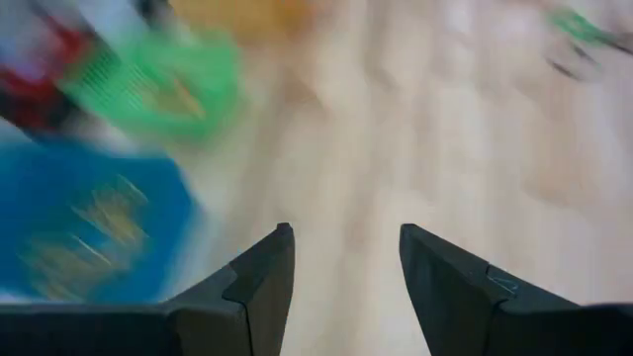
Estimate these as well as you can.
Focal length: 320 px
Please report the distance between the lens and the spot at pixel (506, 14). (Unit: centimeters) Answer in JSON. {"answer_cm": 41.8}
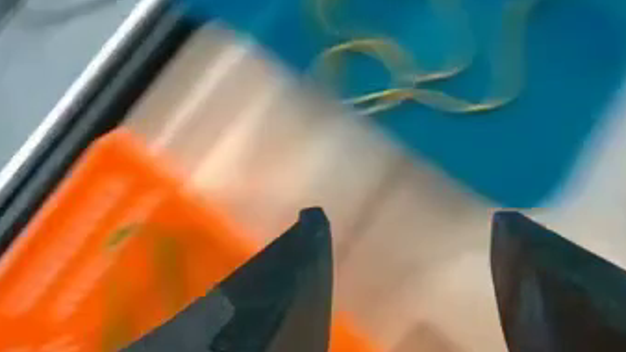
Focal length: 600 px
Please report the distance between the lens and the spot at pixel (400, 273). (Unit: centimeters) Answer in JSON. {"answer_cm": 27.1}
